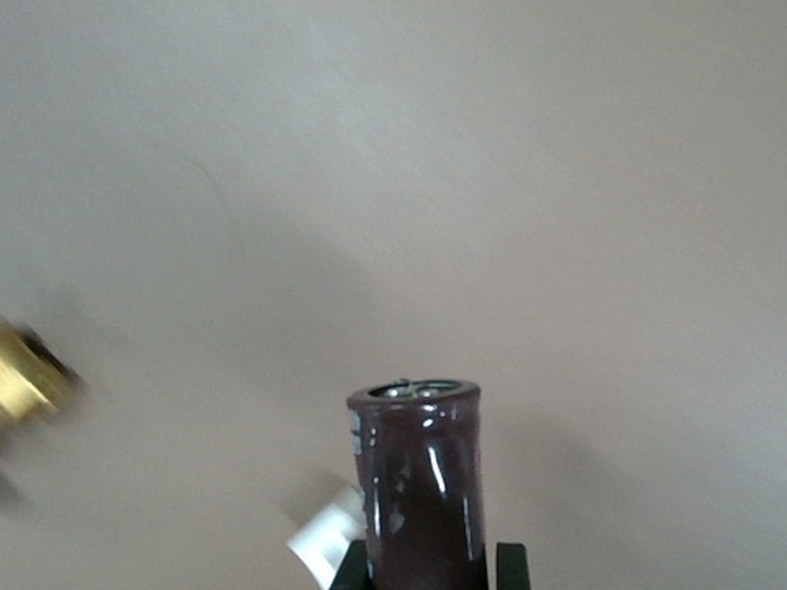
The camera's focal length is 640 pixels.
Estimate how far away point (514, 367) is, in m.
0.26
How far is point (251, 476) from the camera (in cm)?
26.6
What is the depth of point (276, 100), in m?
0.25
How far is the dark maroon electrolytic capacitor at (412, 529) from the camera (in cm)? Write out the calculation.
Real size ≈ 2.5 cm
Endpoints: (366, 532), (482, 525)
Size in pixels = √((482 − 366)² + (532 − 525)²) = 116 px
Depth = focal length × real size ÷ size in pixels = 640 × 2.5 ÷ 116 = 13.8 cm
